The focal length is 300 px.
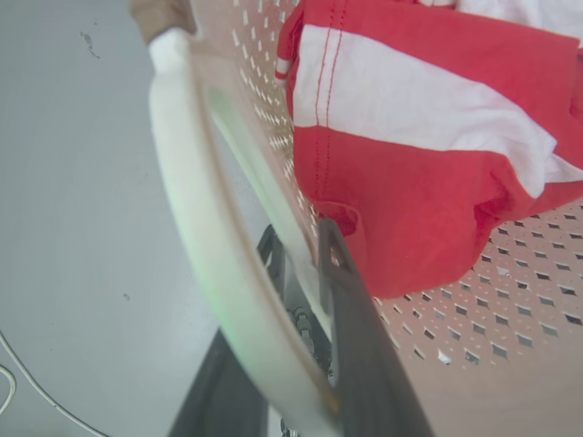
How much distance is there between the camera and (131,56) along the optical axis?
439 mm

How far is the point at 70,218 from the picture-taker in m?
0.49

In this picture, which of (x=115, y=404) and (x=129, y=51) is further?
(x=115, y=404)

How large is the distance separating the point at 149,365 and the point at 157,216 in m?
0.28

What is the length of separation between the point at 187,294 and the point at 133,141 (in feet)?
0.86

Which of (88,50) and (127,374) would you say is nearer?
(88,50)

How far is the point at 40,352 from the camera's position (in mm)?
554

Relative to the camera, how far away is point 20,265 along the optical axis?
20.04 inches

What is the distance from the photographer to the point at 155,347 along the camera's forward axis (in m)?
0.55

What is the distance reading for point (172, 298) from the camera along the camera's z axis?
0.53m

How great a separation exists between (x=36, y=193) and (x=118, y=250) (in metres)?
0.15

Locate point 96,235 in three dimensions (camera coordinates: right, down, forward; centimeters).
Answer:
(-31.5, 2.8, 50.1)

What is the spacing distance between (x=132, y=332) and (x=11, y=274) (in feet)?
0.72

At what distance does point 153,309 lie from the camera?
1.740 feet

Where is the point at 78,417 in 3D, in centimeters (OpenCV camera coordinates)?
(-41.8, 39.2, 60.1)

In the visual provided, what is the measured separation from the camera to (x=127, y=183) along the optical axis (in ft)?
1.57

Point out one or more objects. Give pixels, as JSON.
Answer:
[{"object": "white handle", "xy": [190, 181]}]
